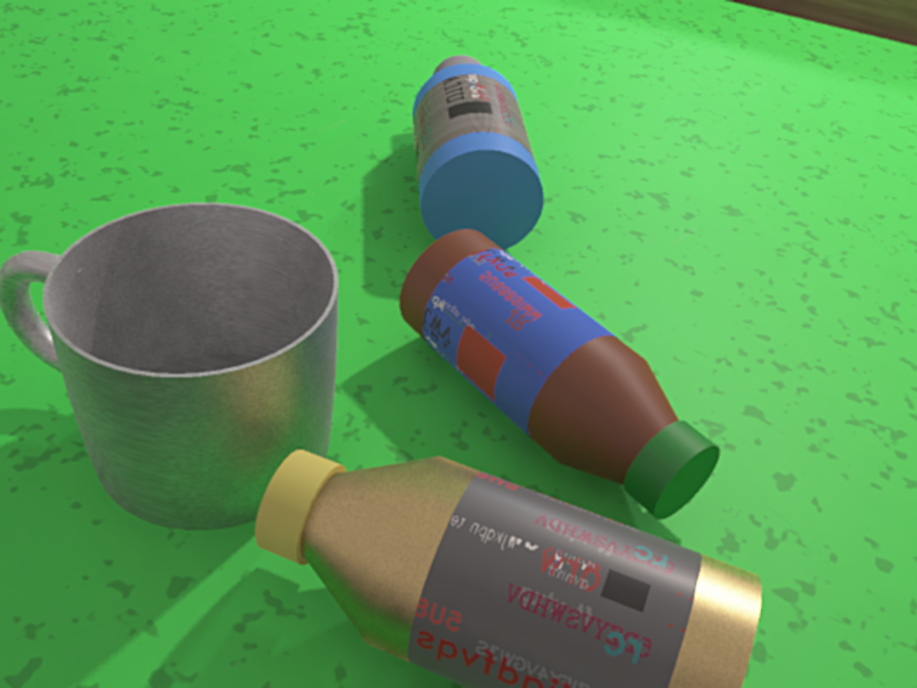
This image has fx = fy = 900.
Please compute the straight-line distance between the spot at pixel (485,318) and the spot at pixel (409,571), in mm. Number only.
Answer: 112
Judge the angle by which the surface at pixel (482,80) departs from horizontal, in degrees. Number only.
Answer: 8
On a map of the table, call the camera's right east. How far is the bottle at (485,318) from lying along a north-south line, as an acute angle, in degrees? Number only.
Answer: 43
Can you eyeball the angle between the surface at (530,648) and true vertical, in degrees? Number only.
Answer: 32
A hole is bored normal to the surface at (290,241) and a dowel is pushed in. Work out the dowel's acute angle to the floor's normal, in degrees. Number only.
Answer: 90
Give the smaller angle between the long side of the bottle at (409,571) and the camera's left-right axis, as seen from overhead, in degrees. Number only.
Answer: 22
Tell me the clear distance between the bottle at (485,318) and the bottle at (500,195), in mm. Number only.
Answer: 37
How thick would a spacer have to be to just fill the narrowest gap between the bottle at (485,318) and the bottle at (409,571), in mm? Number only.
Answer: 24
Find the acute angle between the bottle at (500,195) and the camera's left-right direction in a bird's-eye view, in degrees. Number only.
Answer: 85
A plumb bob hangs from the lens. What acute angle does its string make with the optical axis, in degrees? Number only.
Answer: 49
